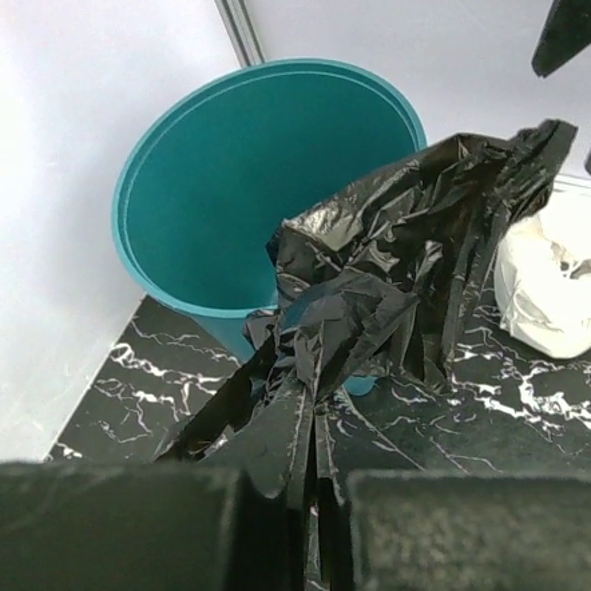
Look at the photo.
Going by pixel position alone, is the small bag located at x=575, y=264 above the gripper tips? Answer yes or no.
Yes
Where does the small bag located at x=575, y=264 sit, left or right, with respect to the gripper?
right
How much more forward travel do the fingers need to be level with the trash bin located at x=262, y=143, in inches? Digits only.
14.5
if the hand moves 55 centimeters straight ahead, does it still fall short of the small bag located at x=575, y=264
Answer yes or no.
No
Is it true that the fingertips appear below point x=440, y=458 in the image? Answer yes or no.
No
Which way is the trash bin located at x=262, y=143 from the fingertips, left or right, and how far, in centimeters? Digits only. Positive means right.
-5.7
